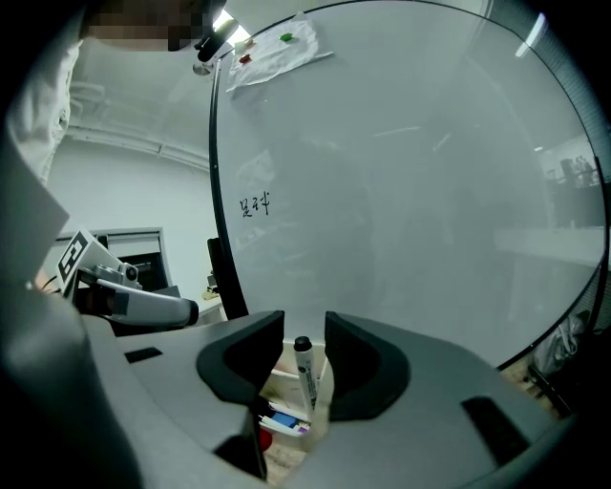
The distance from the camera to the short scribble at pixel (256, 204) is 0.2 m.
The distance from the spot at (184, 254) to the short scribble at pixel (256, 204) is 2.3 m.
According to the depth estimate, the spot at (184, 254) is 1.7 m from the camera.
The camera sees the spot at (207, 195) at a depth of 2.2 m.
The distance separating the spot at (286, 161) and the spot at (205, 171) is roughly 3.0 m.
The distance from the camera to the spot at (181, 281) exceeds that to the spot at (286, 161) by 1.4 m.
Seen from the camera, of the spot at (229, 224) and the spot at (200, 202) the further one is the spot at (200, 202).
